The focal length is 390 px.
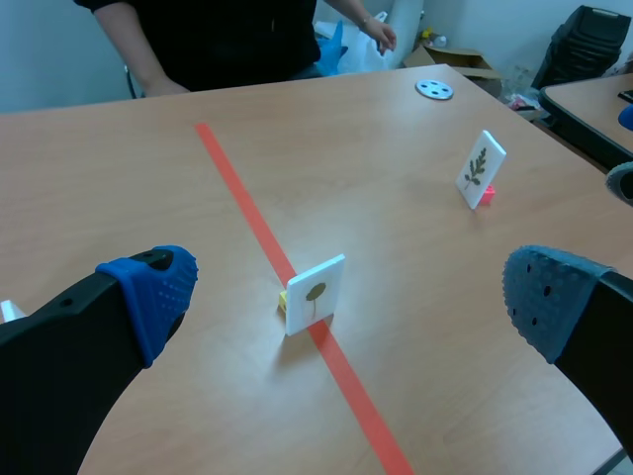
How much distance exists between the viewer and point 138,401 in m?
0.313

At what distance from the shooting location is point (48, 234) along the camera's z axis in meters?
0.403

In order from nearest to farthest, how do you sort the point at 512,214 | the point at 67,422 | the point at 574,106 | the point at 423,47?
the point at 67,422
the point at 512,214
the point at 574,106
the point at 423,47

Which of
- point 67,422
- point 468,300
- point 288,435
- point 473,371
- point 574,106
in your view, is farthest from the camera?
point 574,106

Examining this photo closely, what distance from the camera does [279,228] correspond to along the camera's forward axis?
17.80 inches

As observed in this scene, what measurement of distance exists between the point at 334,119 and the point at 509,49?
84.82 inches

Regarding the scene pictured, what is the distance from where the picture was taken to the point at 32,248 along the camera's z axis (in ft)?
1.275

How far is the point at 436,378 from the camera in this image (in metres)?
0.360

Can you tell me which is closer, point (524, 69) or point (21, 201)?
point (21, 201)

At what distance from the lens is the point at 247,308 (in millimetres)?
381

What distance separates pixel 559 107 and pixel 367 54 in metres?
1.215

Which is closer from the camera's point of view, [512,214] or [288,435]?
[288,435]

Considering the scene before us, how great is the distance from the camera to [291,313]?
0.342 meters

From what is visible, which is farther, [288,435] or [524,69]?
[524,69]

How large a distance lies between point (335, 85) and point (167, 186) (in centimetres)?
36.3

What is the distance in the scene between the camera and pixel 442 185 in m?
0.546

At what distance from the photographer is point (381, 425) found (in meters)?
0.327

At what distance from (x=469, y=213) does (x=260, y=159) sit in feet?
0.947

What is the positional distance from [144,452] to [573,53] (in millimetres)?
2486

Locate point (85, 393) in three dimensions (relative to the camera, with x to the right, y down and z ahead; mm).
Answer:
(-46, 29, 75)

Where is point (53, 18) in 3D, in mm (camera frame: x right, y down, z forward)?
(-589, -503, 853)

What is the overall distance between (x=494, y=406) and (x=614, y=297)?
327 millimetres

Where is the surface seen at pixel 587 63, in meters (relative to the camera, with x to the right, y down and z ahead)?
(1.373, -0.930, 1.971)
